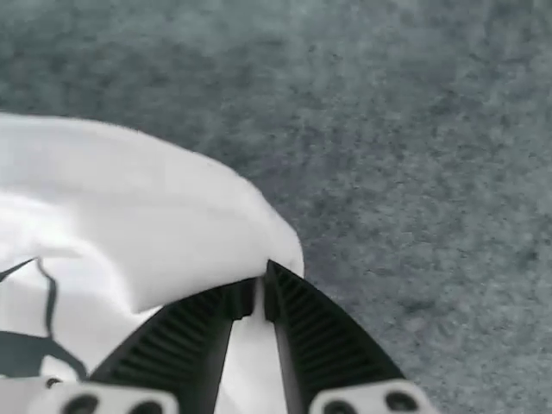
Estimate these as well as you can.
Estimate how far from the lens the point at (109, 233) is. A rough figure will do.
It's about 138 mm away.
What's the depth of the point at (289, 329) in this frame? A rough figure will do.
101 mm from the camera.
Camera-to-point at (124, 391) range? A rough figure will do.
Roughly 73 mm from the viewpoint.
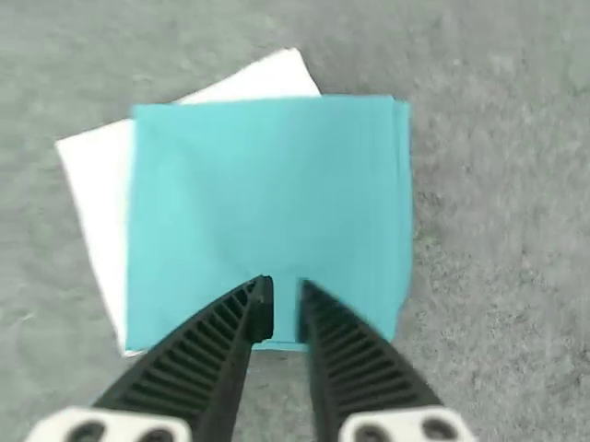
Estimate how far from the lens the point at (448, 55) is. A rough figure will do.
It's about 290 mm away.
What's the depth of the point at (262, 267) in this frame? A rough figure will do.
227 mm from the camera.
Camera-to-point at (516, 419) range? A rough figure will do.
Roughly 243 mm from the viewpoint.
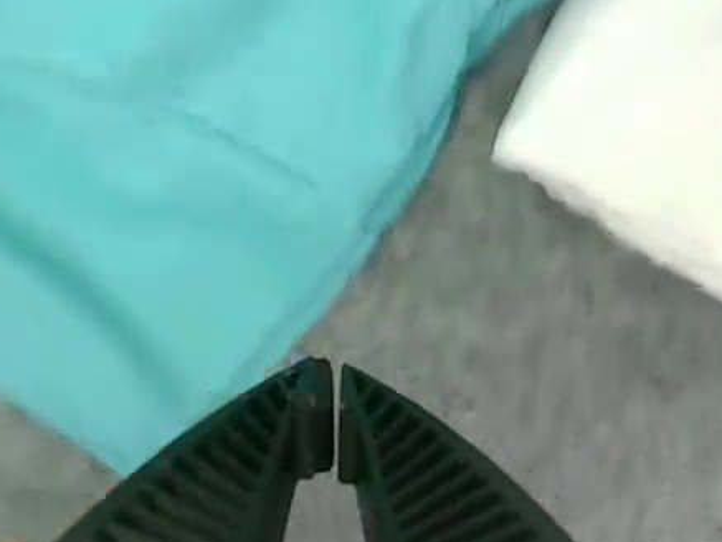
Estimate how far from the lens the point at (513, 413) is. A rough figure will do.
It's about 225 mm away.
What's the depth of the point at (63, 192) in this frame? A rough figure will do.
197 mm from the camera.
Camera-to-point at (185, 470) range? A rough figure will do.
Roughly 103 mm from the viewpoint.
